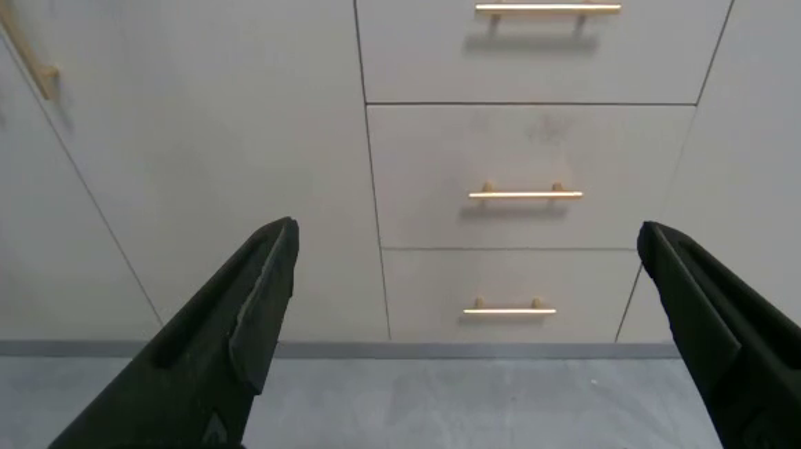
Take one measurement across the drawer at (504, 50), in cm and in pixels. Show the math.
Physical span ≈ 40.6 cm
Endpoints: (361, 50), (713, 50)
Apparent span = 713 - 361 = 352 px
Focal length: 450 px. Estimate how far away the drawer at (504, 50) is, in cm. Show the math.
Distance from the camera = focal length × physical span / apparent span = 450 × 40.6 / 352 = 51.9 cm
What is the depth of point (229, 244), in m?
0.71
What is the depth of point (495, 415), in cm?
77.8
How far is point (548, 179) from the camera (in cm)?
62.9
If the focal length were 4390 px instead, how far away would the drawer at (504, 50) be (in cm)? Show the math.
Distance from the camera = focal length × physical span / apparent span = 4390 × 40.6 / 352 = 506.3 cm
